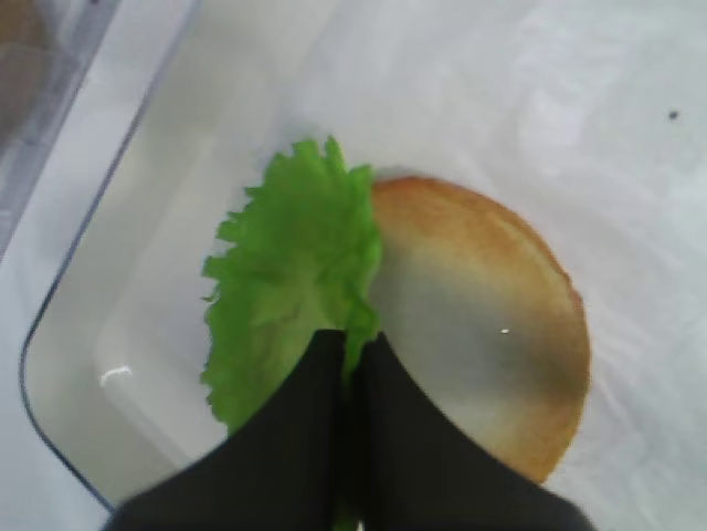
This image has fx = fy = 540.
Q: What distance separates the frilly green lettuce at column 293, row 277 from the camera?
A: 157 millimetres.
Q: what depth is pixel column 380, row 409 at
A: 85 millimetres.
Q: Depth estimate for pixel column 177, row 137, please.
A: 184 millimetres.
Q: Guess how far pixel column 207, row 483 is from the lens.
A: 61 millimetres.
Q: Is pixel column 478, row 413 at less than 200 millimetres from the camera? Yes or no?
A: Yes.
